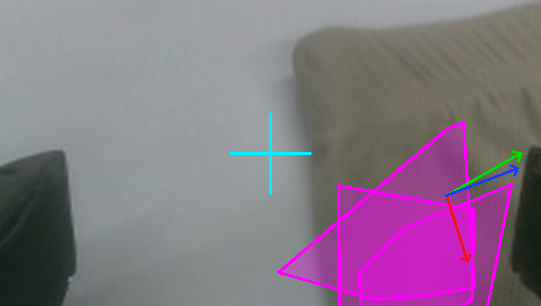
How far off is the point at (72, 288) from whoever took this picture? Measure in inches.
4.3 inches
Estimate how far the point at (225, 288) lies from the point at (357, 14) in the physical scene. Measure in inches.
3.3 inches
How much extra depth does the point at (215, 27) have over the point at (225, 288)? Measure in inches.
1.3 inches
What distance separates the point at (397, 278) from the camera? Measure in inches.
4.7 inches
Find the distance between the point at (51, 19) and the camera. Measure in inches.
5.5 inches
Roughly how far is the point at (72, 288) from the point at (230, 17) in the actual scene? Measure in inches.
3.1 inches
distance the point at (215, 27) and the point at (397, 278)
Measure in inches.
3.0 inches
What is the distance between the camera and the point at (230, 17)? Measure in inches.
5.9 inches
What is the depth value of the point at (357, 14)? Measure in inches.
6.2 inches
